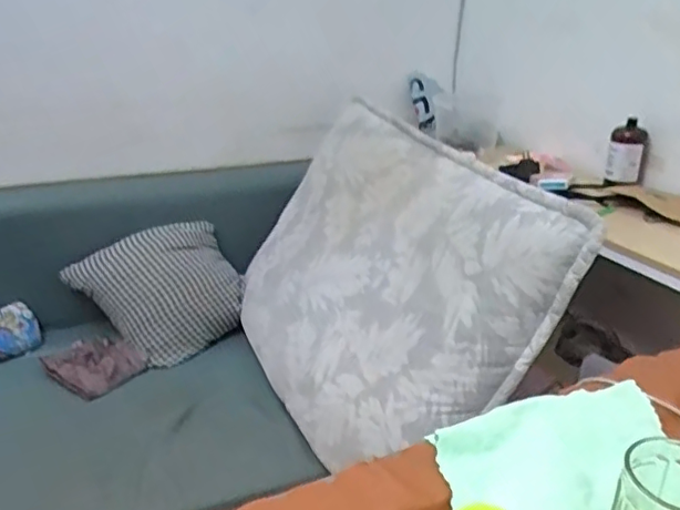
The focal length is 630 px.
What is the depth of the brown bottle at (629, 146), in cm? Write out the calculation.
Edges: (634, 116), (621, 184)
Physical size ~ 14.9 cm
Size in pixels = sqrt((634 - 621)**2 + (184 - 116)**2) = 69 px
Depth = focal length * physical size / size in pixels = 630 * 14.9 / 69 = 136.0 cm
